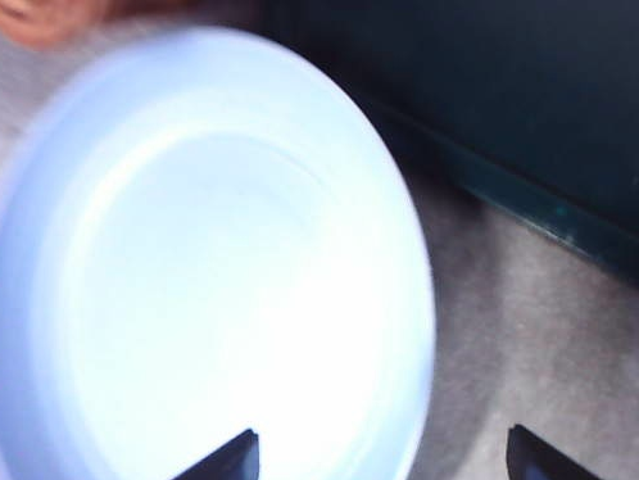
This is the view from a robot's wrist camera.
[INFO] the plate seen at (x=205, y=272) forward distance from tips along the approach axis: 11cm
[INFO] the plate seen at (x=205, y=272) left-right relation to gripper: Left
